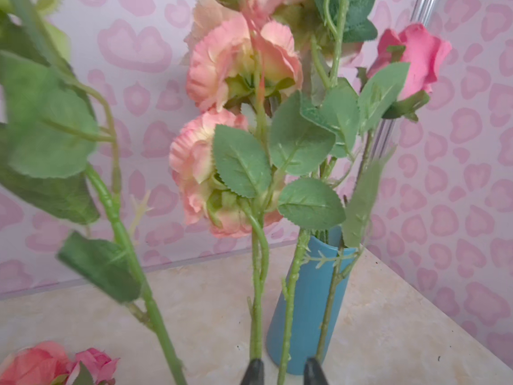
Q1. To slide the pink rose at (29, 370) away from the centre of the photo, which side of it should you push on, right or left?
a. right
b. left
A1. a

Q2. If a detector's box for the stem at (288, 286) landed squarely on the pink rose at (29, 370), is the box displaced to the left or right of where it belongs?
a. left
b. right
A2. a

Q3. Assuming identical actual sizes, which would cover more pixels: the stem at (288, 286) or the pink rose at (29, 370)?
a. the stem
b. the pink rose
A3. a

